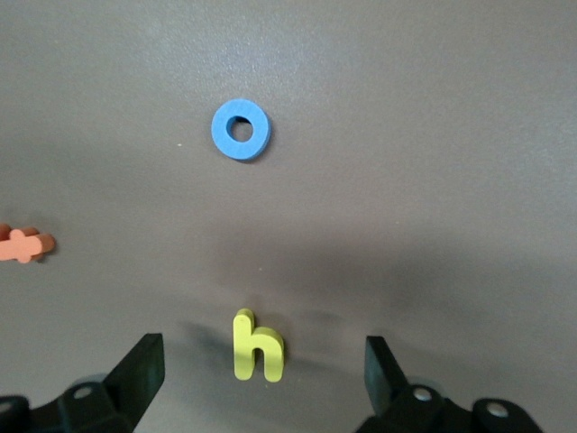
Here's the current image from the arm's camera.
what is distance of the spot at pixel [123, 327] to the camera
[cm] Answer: ~18 cm
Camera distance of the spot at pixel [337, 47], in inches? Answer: ~6 in
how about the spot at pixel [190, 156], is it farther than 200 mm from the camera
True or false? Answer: False
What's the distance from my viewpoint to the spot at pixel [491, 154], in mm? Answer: ~149 mm
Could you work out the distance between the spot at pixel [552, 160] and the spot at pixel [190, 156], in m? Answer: ~0.16 m
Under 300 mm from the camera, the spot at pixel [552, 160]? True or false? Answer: True
